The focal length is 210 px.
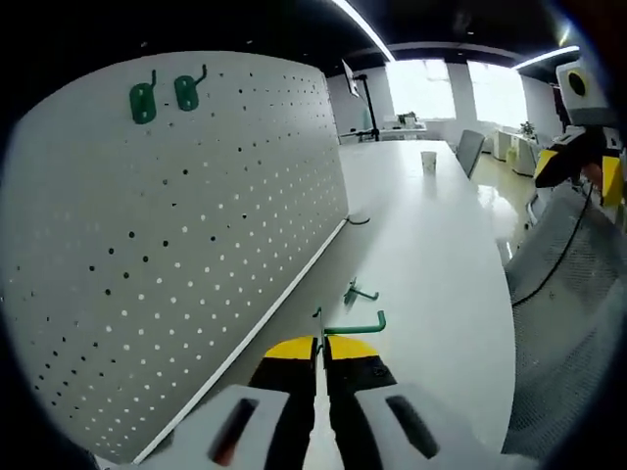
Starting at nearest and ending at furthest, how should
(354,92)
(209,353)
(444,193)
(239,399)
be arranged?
(239,399)
(209,353)
(444,193)
(354,92)

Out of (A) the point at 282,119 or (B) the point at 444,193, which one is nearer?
(A) the point at 282,119

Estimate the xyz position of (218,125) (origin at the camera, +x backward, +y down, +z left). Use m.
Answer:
(-0.186, -0.125, 0.108)

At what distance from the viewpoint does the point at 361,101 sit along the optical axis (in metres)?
4.33

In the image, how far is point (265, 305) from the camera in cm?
28.5

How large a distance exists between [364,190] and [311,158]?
352 millimetres

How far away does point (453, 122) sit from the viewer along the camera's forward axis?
3.88 metres

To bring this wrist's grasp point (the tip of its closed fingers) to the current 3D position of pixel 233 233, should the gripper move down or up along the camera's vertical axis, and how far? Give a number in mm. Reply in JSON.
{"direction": "up", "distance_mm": 57}

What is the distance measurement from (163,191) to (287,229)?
0.636 ft

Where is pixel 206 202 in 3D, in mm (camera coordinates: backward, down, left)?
(-192, -39, 115)

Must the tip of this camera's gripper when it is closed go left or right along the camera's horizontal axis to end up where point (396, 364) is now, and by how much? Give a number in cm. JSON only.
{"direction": "right", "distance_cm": 9.1}

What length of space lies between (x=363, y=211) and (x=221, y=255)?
1.299ft

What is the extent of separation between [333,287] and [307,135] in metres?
0.26

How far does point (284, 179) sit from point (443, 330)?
30.1 centimetres

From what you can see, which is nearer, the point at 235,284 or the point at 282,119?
the point at 235,284

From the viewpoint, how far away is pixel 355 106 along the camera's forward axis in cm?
447.0

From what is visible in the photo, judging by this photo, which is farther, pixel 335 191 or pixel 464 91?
pixel 464 91

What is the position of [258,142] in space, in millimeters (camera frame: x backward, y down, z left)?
(-240, -125, 76)

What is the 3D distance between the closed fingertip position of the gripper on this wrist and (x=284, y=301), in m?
0.20

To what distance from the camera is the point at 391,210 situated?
50.1cm

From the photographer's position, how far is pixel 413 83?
3774mm

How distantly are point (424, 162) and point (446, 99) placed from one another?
5.28 meters

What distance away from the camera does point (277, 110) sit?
258mm

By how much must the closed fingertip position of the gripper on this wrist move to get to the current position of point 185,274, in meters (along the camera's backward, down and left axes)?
(-0.053, -0.015, 0.130)

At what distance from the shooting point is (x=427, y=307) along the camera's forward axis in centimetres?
24.1

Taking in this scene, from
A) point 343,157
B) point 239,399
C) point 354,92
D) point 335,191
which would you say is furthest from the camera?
point 354,92

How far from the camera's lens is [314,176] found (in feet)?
1.20
